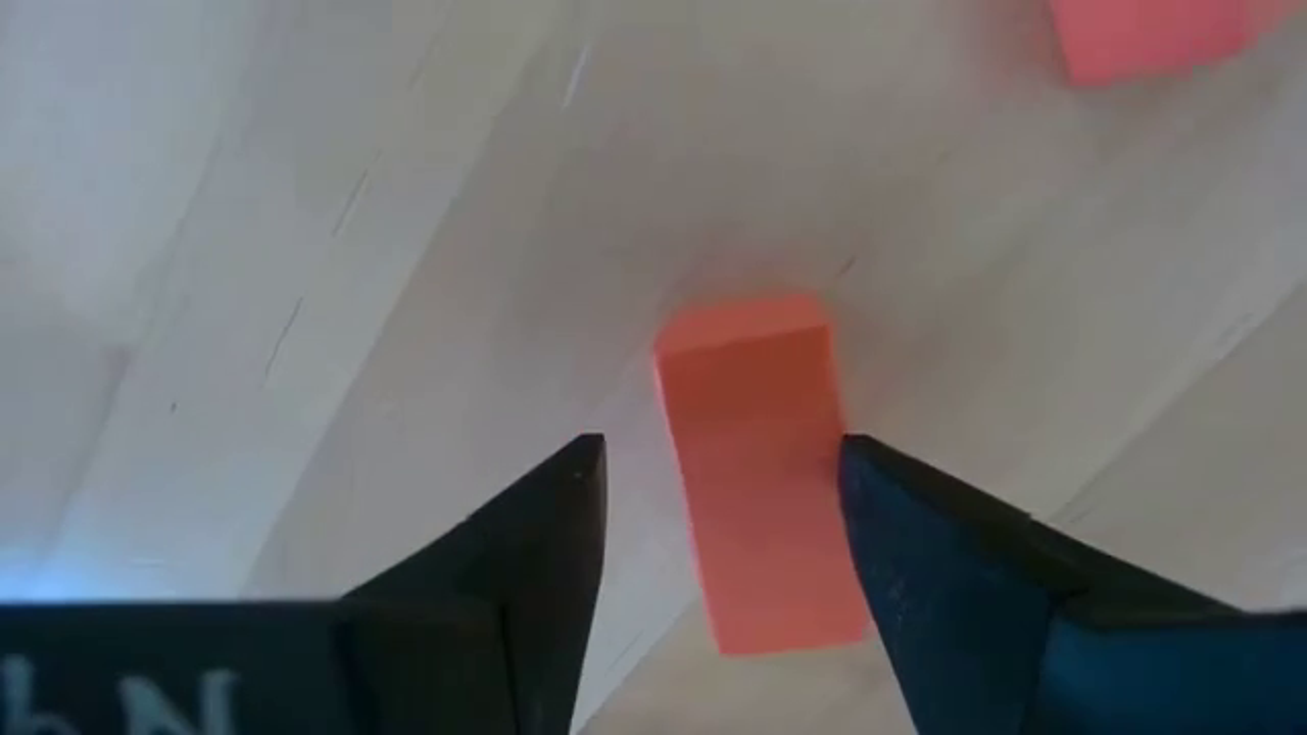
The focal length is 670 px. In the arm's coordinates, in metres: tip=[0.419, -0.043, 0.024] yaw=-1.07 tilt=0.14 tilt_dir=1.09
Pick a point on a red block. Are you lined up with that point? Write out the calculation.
Red block: pixel (750, 466)
Going straight down, the gripper lands at: (714, 464)
Error right in the picture ≈ 0.007 m
Error up in the picture ≈ 0.000 m
Picture right, in the arm's axes = (cos(yaw), sin(yaw)) = (cos(-1.07), sin(-1.07)) = (0.480, -0.877)
Picture up, in the arm's axes = (-sin(yaw), cos(yaw)) = (0.877, 0.480)
Move = error right × picture right + error up × picture up = 0.007 × (0.480, -0.877) + 0.000 × (0.877, 0.480) = (0.003, -0.006) m
Target = tip + move = (0.419, -0.043) + (0.003, -0.006) = (0.422, -0.049) m
Distance to move = √(0.003² + (-0.006)²) = 0.007 m
Lined up (within 0.02 m)? 0.007 < 0.02, so yes
